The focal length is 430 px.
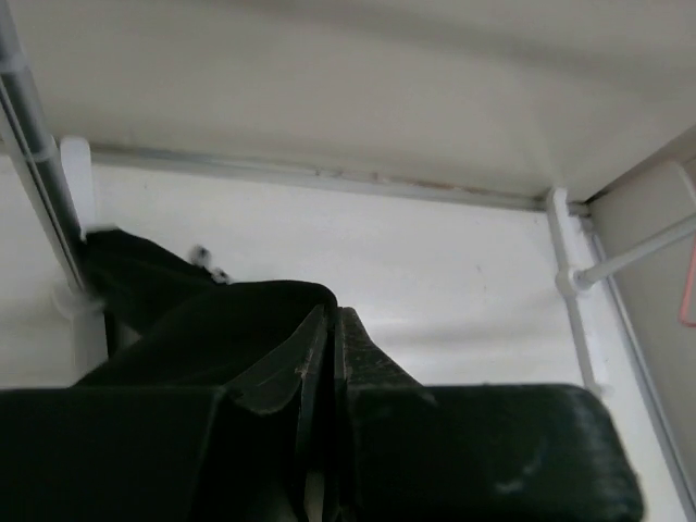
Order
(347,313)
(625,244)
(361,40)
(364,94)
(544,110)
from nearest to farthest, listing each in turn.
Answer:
(347,313)
(361,40)
(364,94)
(544,110)
(625,244)

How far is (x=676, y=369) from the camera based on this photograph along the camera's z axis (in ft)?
2.30

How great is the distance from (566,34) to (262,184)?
40.1 cm

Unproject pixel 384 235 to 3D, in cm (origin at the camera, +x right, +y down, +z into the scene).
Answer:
(4.8, -4.6, 62.1)

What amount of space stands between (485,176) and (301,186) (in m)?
0.32

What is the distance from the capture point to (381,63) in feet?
1.54

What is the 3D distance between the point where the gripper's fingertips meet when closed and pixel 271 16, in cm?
36.5

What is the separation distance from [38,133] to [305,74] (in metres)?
0.31

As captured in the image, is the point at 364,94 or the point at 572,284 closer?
the point at 364,94

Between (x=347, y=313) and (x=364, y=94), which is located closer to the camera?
(x=347, y=313)

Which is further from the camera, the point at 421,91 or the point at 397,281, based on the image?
the point at 397,281

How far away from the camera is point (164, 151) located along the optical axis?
0.55 m

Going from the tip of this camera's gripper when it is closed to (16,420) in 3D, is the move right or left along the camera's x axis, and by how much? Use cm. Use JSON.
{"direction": "left", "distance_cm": 2.0}

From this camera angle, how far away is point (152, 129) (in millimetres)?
516

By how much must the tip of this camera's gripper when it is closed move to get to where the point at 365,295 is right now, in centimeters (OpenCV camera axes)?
(2.6, 2.1, 41.9)

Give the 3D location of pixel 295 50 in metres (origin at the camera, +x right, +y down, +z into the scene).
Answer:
(-0.058, -0.225, 0.439)

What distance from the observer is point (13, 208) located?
0.45 m

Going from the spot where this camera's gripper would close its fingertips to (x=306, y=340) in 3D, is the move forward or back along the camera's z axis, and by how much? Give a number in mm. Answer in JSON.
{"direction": "back", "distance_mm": 44}

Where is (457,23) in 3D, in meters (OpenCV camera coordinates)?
(0.109, -0.250, 0.432)

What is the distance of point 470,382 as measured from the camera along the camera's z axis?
0.57m

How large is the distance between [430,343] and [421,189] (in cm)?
25.5

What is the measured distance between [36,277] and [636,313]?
908 mm

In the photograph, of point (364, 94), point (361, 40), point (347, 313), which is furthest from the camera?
point (364, 94)

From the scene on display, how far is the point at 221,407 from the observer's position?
34mm

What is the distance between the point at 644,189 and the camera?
0.77 metres

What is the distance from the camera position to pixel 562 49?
48.1cm

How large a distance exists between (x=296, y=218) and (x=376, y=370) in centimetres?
50.5
